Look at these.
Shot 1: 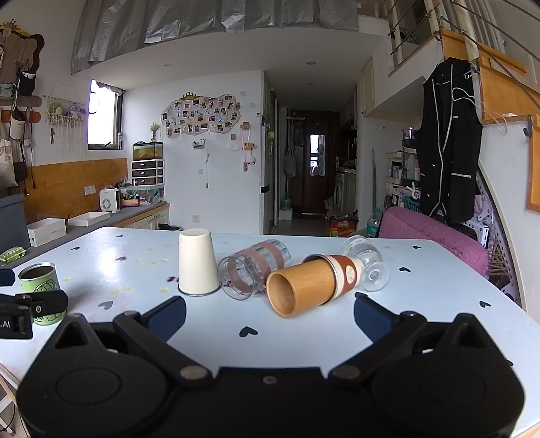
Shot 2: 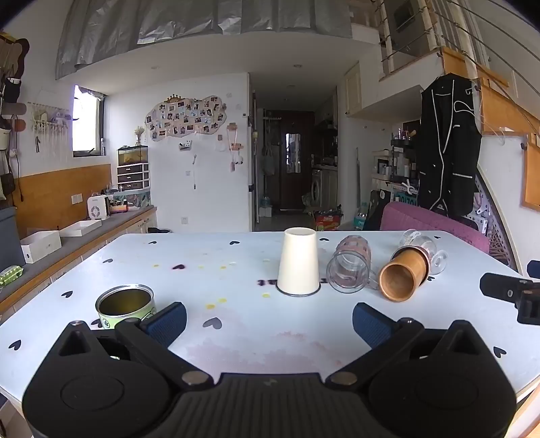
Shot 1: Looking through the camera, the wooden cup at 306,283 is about 1 foot away.
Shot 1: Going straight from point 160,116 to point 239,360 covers 10 feet.
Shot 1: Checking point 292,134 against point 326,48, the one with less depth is point 326,48.
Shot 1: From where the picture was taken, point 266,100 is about 9 feet away.
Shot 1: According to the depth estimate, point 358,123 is 8 feet from the camera.
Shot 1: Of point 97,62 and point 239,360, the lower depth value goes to point 239,360.
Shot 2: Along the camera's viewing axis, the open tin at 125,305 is 1 foot out.
